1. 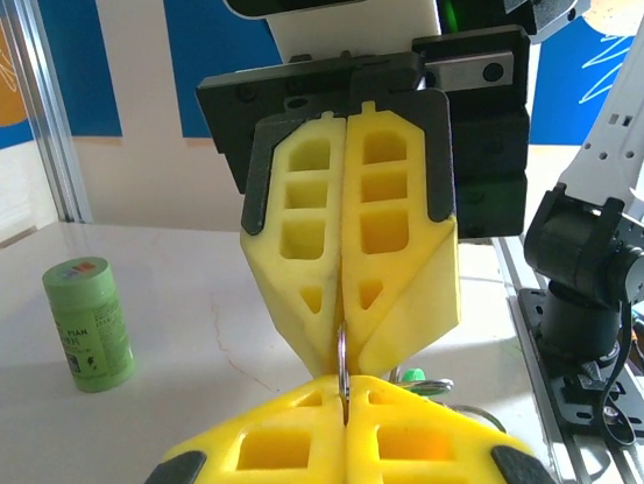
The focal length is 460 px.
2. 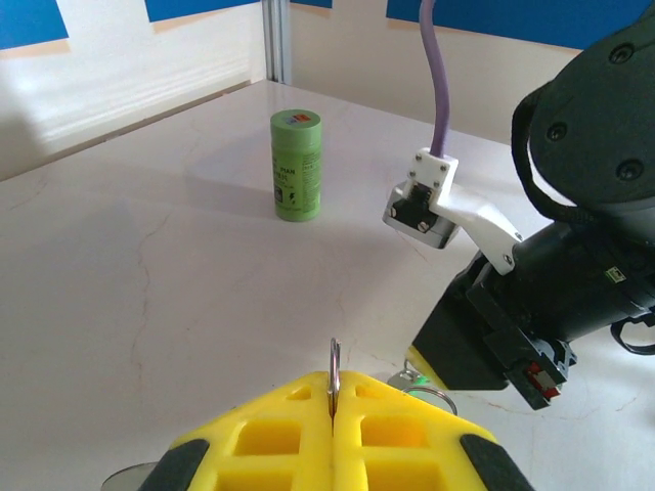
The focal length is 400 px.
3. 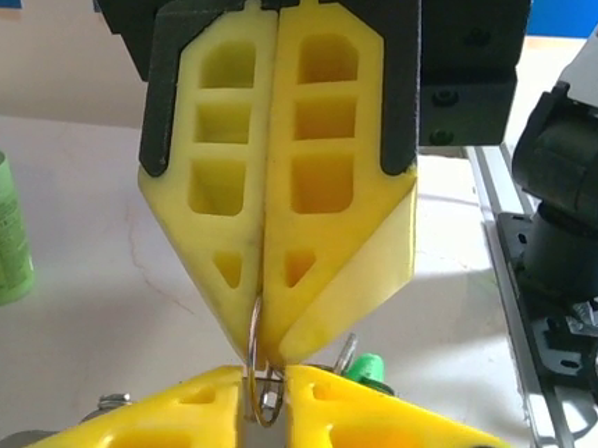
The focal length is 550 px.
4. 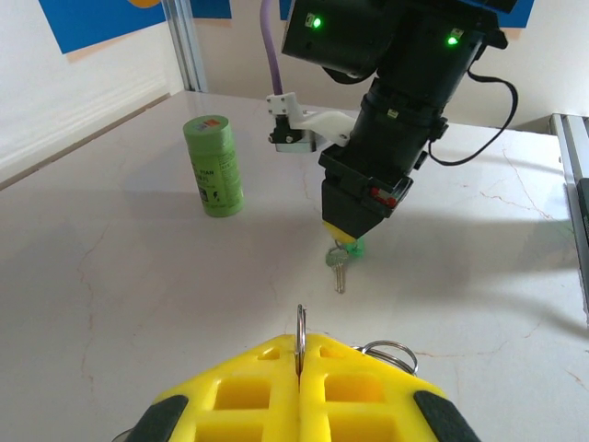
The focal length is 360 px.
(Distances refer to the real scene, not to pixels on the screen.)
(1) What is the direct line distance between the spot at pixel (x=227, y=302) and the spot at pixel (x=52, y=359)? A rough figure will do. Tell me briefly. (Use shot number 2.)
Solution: Roughly 13 cm.
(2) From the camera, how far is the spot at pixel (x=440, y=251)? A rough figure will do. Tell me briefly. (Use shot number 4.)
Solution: About 36 cm.
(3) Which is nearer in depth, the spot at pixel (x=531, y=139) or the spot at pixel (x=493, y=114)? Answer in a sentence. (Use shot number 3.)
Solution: It looks like the spot at pixel (x=493, y=114) is nearer.
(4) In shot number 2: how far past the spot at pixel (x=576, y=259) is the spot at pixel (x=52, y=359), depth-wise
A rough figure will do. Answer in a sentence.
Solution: I'd say 12 cm.
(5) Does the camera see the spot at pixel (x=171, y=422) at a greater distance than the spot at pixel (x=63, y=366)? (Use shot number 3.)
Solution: Nope
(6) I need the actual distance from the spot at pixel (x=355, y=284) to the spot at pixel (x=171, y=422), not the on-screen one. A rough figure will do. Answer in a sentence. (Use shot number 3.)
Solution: I get 4 cm.
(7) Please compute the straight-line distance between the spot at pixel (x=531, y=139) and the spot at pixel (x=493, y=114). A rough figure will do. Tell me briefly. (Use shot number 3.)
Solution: Close to 25 cm.
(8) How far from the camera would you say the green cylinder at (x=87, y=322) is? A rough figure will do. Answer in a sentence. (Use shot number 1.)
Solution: Its depth is about 37 cm.
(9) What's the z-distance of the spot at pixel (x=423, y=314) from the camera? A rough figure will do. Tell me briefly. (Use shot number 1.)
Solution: About 10 cm from the camera.
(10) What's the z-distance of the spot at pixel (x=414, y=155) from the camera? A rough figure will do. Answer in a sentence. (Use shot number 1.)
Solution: The depth is 11 cm.
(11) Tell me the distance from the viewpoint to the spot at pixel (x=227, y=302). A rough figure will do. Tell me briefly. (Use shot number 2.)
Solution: Maybe 35 cm.
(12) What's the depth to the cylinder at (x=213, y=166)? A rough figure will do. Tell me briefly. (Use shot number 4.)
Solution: 38 cm.
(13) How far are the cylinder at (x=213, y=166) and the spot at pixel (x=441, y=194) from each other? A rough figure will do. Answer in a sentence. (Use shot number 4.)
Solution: I get 27 cm.
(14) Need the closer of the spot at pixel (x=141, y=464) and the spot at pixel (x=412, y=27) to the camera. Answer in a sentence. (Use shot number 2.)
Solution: I'd say the spot at pixel (x=141, y=464).
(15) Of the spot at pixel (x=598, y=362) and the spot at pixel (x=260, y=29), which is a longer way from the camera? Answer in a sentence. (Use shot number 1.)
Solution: My answer is the spot at pixel (x=260, y=29).
